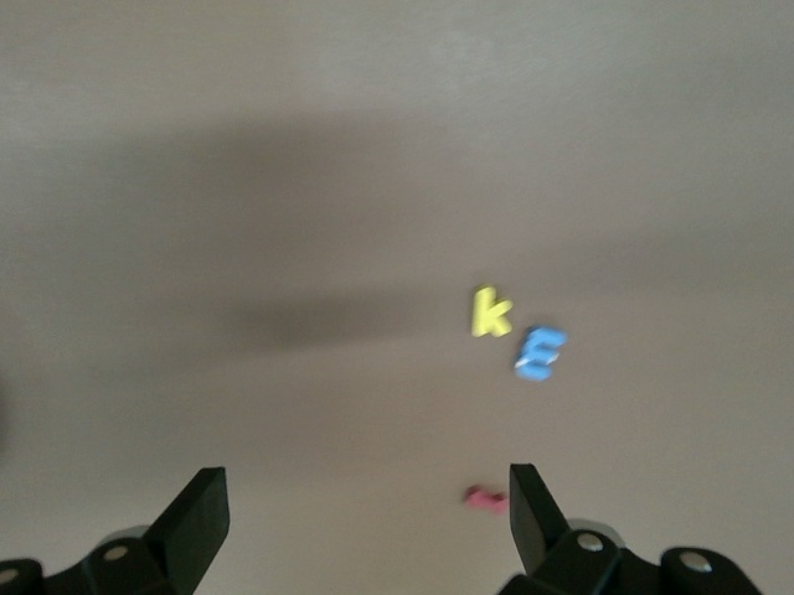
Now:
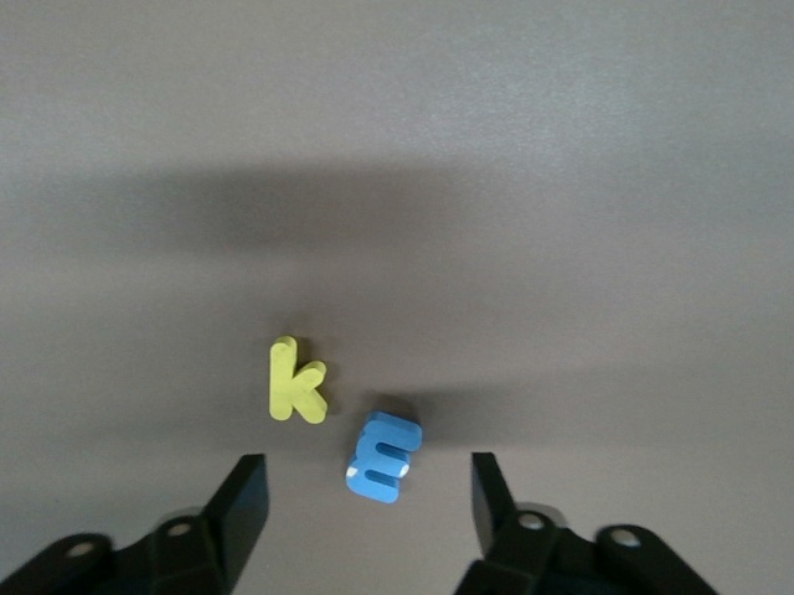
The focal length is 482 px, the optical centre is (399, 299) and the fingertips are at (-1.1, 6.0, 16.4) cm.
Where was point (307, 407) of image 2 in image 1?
[494, 327]
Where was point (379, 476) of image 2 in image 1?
[536, 365]
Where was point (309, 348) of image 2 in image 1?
[497, 290]
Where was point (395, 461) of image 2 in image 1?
[549, 354]
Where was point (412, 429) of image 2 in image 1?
[560, 334]
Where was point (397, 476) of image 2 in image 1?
[549, 363]
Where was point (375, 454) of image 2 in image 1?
[534, 351]
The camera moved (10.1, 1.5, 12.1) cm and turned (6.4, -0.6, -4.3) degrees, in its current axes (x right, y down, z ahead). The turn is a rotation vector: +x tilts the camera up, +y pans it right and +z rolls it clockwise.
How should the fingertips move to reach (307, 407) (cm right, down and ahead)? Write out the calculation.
Same point in image 1: (494, 327)
Lens distortion: small
With the camera's turn undone = (494, 327) rotated by (-6.4, 0.6, 4.3) degrees = (496, 389)
Parallax in x = 496 - 307 = 189 px
Pixels from centre = 496 - 399 = 97 px
Depth = (focal length · move right - pixels from centre · move ahead) / parallax = (482 · 10.1 - 97 · 12.1) / 189 = (4868.2 - 1173.7) / 189 = 3694.5 / 189 = 19.5 cm
Right of the camera = (x - centre x) · depth / focal length = (307 - 399) · 19.5 / 482 = -3.7 cm
Down from the camera = (y - centre y) · depth / focal length = (407 - 299) · 19.5 / 482 = 4.4 cm
From the fingertips = (right, down, depth) - fingertips = (-3.7, 4.4, 19.5) - (-1.1, 6.0, 16.4) = (-2.6, -1.6, 3.1) cm
Between the fingers? no
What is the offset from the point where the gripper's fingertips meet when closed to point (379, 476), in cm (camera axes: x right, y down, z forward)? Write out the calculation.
Same point in image 1: (536, 365)
Lens distortion: small
With the camera's turn undone = (536, 365) rotated by (-6.4, 0.6, 4.3) degrees = (537, 432)
Parallax in x = 537 - 379 = 158 px
Pixels from centre = 537 - 399 = 138 px
Depth = (focal length · move right - pixels from centre · move ahead) / parallax = (482 · 10.1 - 138 · 12.1) / 158 = (4868.2 - 1669.8) / 158 = 3198.4 / 158 = 20.2 cm
Right of the camera = (x - centre x) · depth / focal length = (379 - 399) · 20.2 / 482 = -0.8 cm
Down from the camera = (y - centre y) · depth / focal length = (476 - 299) · 20.2 / 482 = 7.4 cm
From the fingertips = (right, down, depth) - fingertips = (-0.8, 7.4, 20.2) - (-1.1, 6.0, 16.4) = (0.3, 1.4, 3.8) cm
Between the fingers? no
